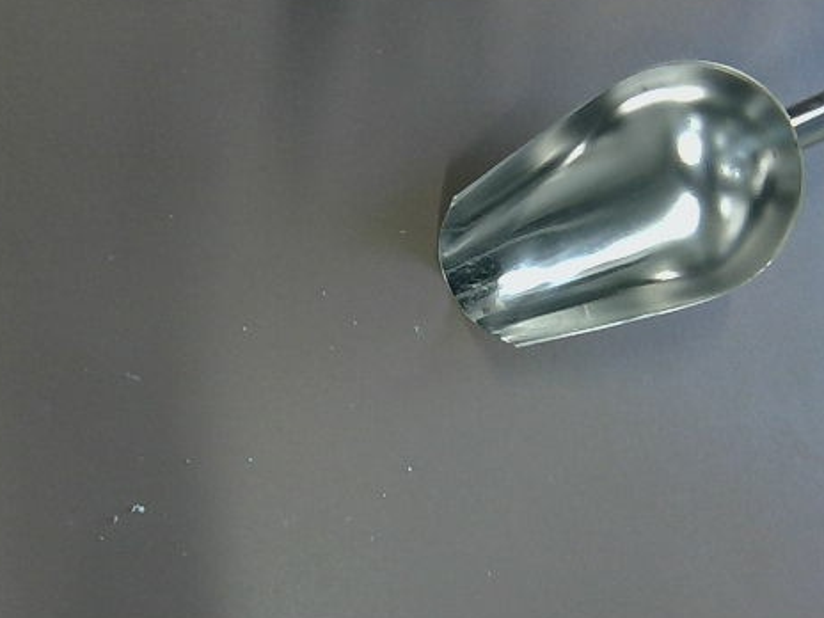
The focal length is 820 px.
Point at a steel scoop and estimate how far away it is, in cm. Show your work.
Location: (622, 203)
Edges: (664, 64), (760, 270)
Apparent size = sqrt((760 - 664)^2 + (270 - 64)^2) = 227 px
True size: about 9.3 cm
Distance from the camera = focal length * true size / apparent size = 820 * 9.3 / 227 = 33.6 cm
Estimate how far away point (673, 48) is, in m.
0.369
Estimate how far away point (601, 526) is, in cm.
37.9
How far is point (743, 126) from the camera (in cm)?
33.0
